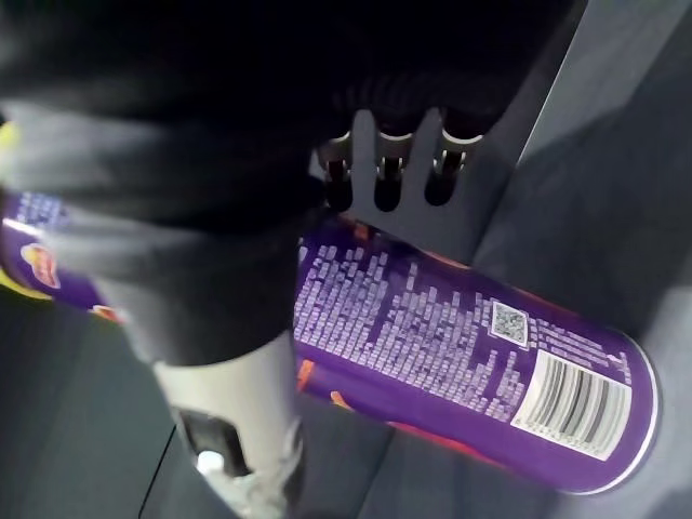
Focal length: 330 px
**Could you estimate how far the point at (448,349) is from the camera in inches?**
About 4.3 in

**Depth estimate for the point at (467,182), please. Report lengths in inches.**
About 13.9 in

**What distance separates the point at (482,337) from the camera in inches?**
About 4.4 in

**Guess how far the point at (423,420) is from the lens. Report lengths in inches.**
About 4.4 in

**Compute the norm of the vector from the point at (482,337) to the point at (467,182). Report lengths in inches.**
About 11.1 in

**Depth of the point at (608,440) from the viewer in inches?**
About 4.5 in

